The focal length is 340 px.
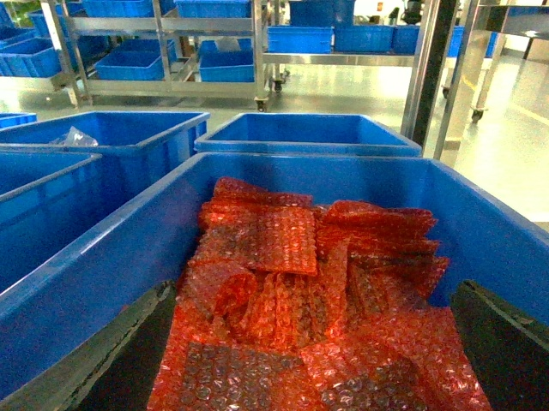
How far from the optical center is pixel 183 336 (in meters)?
0.245

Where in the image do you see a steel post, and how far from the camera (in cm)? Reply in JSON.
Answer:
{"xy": [426, 68], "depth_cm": 71.6}

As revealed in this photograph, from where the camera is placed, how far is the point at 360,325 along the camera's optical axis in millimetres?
273

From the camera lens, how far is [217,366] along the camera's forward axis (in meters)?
0.228

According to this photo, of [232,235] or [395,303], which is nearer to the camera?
[395,303]

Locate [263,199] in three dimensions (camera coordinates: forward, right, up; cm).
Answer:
(47.2, -2.3, 1.9)

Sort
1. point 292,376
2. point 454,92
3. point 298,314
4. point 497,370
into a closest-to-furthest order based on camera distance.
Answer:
1. point 497,370
2. point 292,376
3. point 298,314
4. point 454,92

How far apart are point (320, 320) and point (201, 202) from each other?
0.253 meters

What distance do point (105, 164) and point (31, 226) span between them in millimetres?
171

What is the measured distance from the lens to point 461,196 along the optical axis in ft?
1.258

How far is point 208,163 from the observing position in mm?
507

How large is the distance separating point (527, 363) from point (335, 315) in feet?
0.732

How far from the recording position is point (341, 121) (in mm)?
940

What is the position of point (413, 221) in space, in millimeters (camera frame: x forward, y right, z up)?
(422, 162, -11)

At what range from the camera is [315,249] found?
15.00 inches

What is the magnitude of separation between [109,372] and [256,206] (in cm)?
39.6

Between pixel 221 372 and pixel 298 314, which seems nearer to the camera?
pixel 221 372

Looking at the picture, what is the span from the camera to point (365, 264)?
406 millimetres
